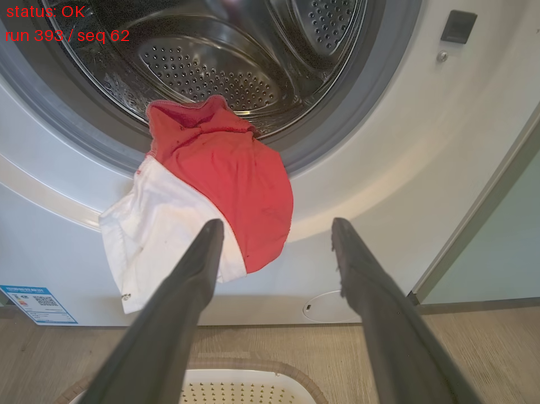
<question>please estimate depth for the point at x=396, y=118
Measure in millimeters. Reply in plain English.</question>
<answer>That's 246 millimeters.</answer>
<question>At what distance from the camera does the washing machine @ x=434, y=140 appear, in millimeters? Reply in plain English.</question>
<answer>I'd say 249 millimeters.</answer>
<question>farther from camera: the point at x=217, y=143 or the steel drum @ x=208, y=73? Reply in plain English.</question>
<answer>The steel drum @ x=208, y=73, I'd say.</answer>
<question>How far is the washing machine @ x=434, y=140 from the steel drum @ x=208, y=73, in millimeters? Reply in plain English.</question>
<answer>~451 millimeters</answer>
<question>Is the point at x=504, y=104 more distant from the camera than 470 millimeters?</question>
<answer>no</answer>
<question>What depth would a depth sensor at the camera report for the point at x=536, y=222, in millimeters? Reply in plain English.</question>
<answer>Its depth is about 328 millimeters.</answer>
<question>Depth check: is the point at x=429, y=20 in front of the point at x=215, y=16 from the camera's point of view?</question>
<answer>yes</answer>
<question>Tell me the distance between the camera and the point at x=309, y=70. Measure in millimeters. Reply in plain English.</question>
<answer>538 millimeters, roughly.</answer>
